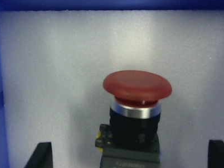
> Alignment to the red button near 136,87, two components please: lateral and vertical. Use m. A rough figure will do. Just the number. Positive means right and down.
(0.00, -0.04)
